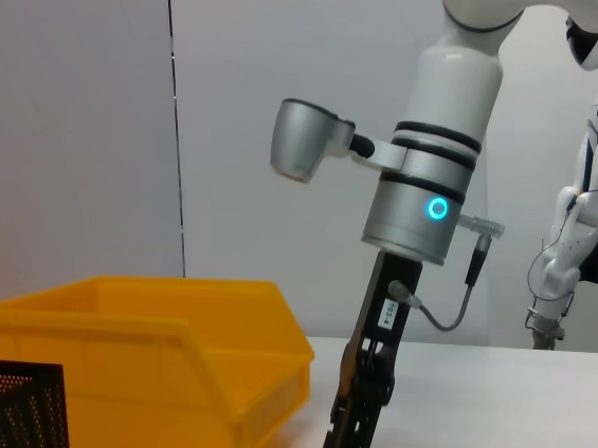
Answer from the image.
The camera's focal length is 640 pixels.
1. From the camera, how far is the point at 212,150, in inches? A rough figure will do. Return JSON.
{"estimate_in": 34}
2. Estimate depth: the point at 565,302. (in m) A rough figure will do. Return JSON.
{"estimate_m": 1.84}
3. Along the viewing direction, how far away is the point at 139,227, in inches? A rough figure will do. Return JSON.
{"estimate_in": 31}
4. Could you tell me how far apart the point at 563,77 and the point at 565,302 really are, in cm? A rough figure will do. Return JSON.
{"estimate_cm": 94}
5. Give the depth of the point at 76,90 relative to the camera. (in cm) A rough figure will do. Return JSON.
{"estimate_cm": 67}
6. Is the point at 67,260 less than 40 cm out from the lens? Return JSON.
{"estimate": false}
